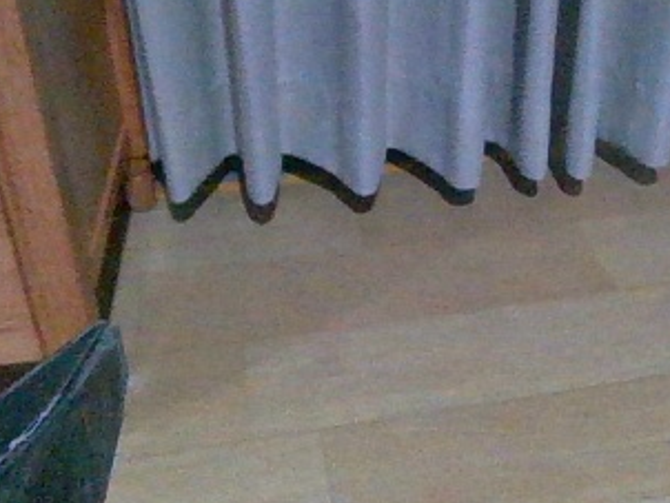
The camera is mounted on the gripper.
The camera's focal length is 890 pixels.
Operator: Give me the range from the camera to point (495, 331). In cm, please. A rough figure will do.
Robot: 95 cm.
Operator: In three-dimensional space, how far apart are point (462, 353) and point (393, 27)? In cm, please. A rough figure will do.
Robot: 36 cm.
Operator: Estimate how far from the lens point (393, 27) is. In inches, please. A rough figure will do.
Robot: 37 in.
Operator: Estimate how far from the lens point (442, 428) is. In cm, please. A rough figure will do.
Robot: 85 cm.
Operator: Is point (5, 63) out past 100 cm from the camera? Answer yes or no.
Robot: No.
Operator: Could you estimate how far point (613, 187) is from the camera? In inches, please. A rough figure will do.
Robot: 45 in.
